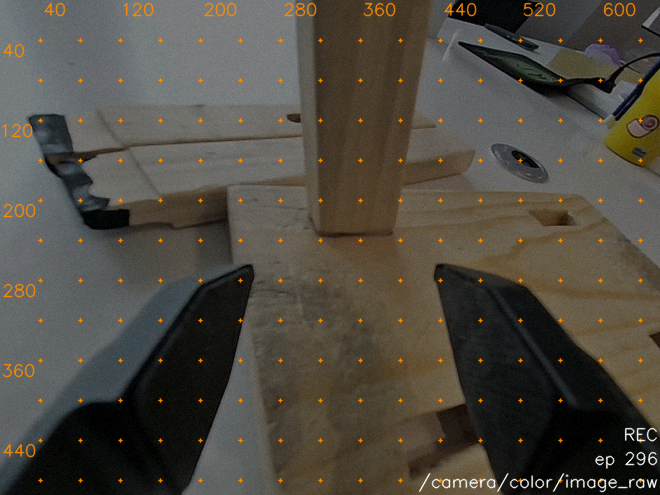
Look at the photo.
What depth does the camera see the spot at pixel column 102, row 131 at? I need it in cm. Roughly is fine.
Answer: Around 14 centimetres.
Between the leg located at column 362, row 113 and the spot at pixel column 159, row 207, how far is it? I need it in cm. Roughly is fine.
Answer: Around 9 centimetres.
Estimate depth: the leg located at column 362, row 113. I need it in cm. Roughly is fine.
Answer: Around 10 centimetres.
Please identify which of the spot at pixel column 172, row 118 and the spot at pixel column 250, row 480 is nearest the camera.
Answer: The spot at pixel column 250, row 480.
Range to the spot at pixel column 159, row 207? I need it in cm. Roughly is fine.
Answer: Around 13 centimetres.
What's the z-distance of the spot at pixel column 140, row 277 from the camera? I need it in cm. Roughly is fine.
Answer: Around 12 centimetres.
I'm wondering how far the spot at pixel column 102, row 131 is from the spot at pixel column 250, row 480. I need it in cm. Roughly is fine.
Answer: Around 16 centimetres.
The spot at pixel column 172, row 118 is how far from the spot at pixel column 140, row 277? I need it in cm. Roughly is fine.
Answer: Around 9 centimetres.
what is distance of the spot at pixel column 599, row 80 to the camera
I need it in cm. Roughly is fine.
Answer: Around 60 centimetres.
